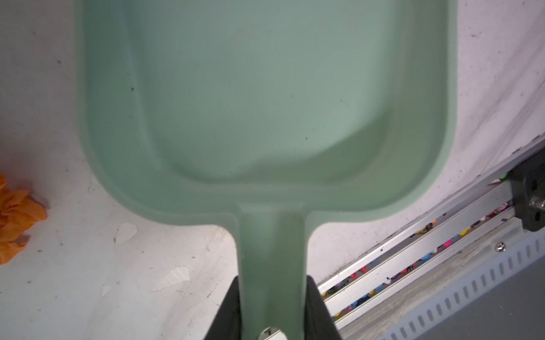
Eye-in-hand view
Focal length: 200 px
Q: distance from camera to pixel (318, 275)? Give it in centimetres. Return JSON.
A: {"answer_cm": 17.6}
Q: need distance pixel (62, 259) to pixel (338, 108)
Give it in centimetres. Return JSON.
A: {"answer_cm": 19.4}
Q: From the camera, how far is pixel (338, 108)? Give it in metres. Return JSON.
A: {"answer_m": 0.101}
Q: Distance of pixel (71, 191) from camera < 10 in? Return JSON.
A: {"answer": true}
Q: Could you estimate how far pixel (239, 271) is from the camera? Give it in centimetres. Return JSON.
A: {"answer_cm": 7.6}
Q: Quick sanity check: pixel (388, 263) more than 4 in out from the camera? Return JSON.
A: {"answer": true}
